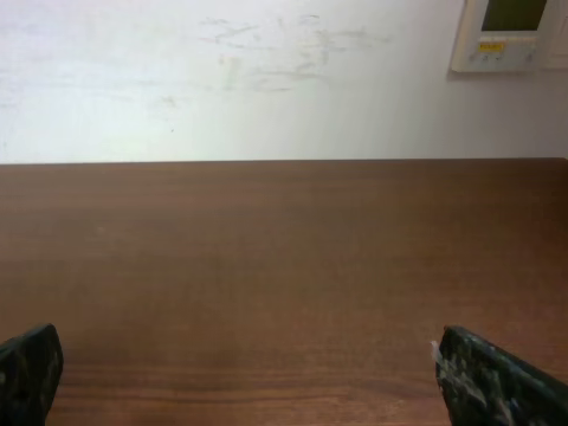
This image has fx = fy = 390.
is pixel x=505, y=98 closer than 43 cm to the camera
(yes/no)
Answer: no
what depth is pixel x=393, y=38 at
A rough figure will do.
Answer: 56 cm
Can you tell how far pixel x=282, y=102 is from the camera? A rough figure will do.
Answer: 59 cm
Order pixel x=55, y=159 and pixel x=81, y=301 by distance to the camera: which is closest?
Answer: pixel x=81, y=301
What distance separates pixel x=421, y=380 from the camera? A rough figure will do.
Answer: 29 cm
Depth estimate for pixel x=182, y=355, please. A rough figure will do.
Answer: 29 cm
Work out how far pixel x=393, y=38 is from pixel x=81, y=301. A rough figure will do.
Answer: 53 cm
